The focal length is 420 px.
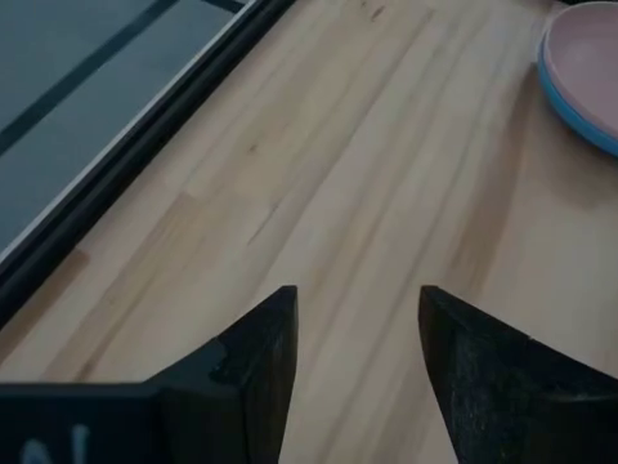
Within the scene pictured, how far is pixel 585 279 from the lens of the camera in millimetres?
298

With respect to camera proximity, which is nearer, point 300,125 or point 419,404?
point 419,404

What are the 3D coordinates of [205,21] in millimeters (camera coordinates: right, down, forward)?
(-423, -861, 1727)

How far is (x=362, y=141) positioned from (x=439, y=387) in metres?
0.285

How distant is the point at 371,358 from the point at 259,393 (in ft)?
0.709

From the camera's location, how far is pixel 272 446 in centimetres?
7.5

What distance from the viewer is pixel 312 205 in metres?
0.322

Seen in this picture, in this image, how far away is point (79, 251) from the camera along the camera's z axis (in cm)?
29.8

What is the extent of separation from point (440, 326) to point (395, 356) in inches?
7.59

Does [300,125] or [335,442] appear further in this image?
[300,125]

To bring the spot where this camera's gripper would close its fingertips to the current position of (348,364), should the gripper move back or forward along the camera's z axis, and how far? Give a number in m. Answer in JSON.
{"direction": "forward", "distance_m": 0.159}

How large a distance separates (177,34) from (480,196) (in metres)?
1.690

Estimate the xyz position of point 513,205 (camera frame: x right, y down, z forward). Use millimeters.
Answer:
(164, -21, 326)

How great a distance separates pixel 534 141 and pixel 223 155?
0.884ft

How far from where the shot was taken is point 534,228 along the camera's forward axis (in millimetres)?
317

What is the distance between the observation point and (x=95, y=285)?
28.8cm

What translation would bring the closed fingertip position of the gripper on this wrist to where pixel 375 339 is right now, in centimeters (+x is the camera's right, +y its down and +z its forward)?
(2.9, 5.1, 16.6)

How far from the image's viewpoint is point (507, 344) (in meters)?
0.071

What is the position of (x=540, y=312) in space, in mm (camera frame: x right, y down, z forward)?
(164, 57, 286)

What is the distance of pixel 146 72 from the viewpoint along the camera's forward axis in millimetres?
1579

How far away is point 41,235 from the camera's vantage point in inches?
11.29

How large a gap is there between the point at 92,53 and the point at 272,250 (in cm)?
169.0

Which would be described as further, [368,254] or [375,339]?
[368,254]

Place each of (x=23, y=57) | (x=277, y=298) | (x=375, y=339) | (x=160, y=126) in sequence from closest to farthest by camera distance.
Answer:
(x=277, y=298) < (x=375, y=339) < (x=160, y=126) < (x=23, y=57)

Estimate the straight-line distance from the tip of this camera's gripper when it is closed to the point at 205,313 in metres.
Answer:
0.194

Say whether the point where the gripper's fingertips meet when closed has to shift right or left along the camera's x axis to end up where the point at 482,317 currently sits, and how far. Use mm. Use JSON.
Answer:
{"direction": "right", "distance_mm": 21}

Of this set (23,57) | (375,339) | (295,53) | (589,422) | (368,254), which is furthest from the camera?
(23,57)
